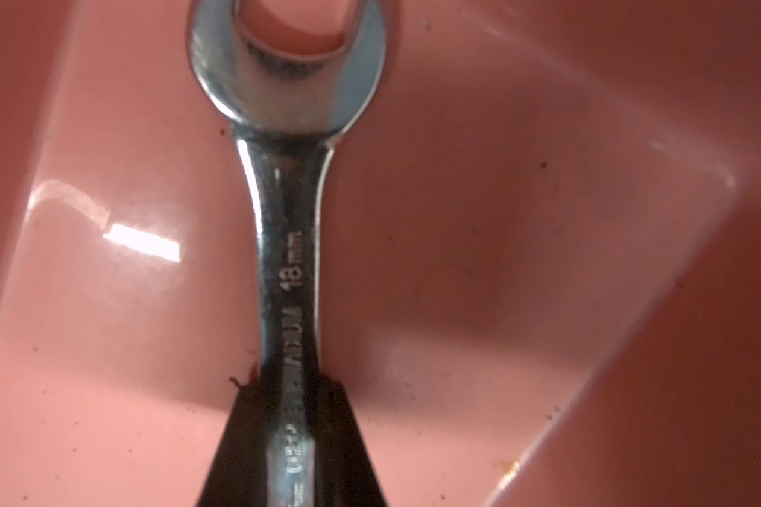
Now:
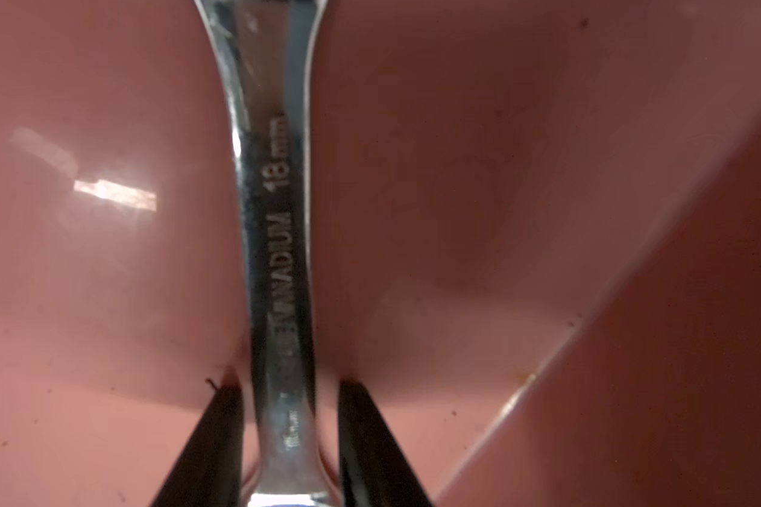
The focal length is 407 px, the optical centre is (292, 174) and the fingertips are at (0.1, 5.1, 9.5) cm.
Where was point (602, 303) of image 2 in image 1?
[576, 400]
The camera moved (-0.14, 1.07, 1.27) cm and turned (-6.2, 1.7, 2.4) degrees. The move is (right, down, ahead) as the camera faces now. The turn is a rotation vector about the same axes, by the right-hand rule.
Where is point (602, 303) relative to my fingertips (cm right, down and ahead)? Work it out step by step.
In image 1: (576, 400)
Lens distortion: small
With the camera's turn undone = (576, 400) rotated by (6.2, -1.7, -2.4) degrees = (553, 331)
Shift in x = 553 − 602 = -49 px
Pixels from centre = 553 − 292 = 261 px
Depth = (focal length × move right − pixels from centre × move ahead) / shift = (407 × (-0.14) − 261 × 1.27) / (-49) = (-56.98 − 331.47) / (-49) = -388.45 / (-49) = 7.9 cm
Right of the camera ≈ 6.1 cm
Down from the camera ≈ 2.3 cm
From the fingertips = (right, down, depth) − fingertips = (6.1, 2.3, 7.9) − (0.1, 5.1, 9.5) = (6.0, -2.8, -1.6) cm
Between the fingers? no
